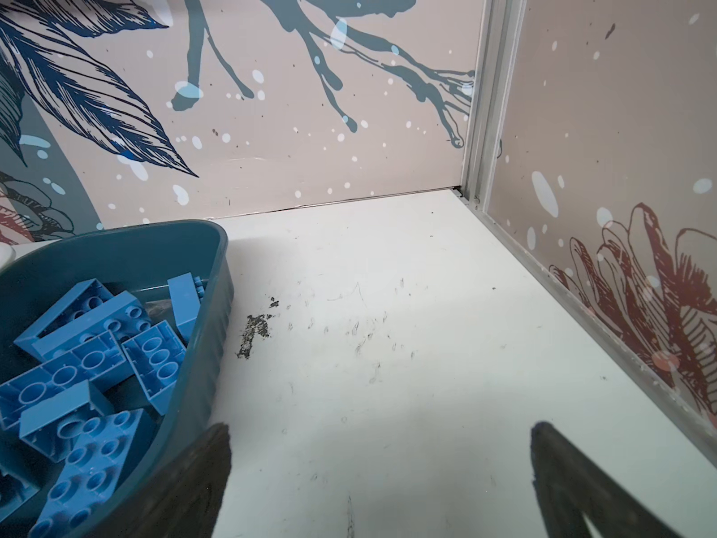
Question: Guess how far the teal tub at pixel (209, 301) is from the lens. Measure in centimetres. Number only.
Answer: 21.2

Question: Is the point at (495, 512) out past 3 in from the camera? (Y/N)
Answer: Y

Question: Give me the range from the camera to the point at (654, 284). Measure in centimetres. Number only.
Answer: 24.6

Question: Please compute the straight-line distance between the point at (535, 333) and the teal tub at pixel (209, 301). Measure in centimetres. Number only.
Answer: 25.9

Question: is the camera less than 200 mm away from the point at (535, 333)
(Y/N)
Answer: N

